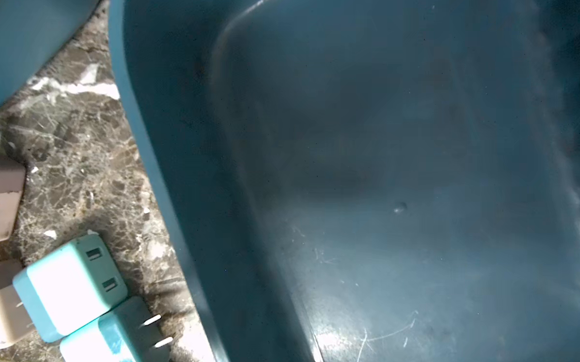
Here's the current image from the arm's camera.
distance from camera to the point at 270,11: 16.3 cm
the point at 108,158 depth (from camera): 17.5 cm
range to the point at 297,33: 16.3 cm
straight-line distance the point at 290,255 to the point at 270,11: 11.0 cm
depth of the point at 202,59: 16.1 cm
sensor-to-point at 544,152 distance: 16.0 cm
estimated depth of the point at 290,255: 16.7 cm
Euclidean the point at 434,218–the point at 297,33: 10.3 cm
